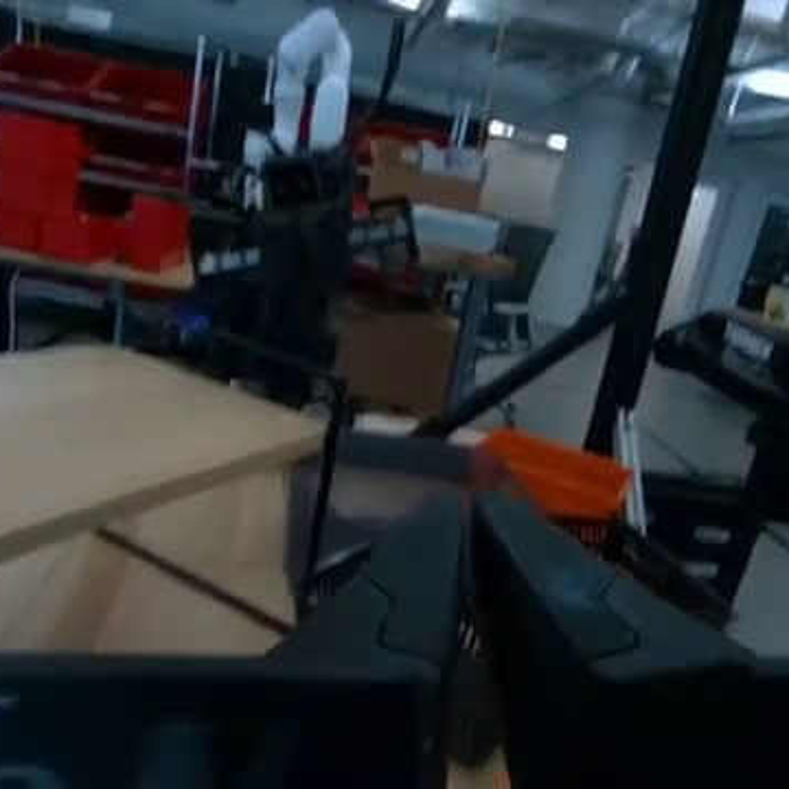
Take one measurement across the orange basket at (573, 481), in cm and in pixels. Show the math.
Actual size ≈ 11.5 cm
Opposite edges: (508, 465), (623, 500)
Size in the image = √((623 − 508)² + (500 − 465)²) = 120 px
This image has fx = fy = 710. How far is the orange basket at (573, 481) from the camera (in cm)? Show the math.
Depth = focal length × actual size / size in the image = 710 × 11.5 / 120 = 68.0 cm
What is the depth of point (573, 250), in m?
4.942
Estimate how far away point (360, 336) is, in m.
2.551
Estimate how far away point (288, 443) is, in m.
0.393
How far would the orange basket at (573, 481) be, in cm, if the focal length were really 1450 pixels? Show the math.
Depth = focal length × actual size / size in the image = 1450 × 11.5 / 120 = 139.0 cm
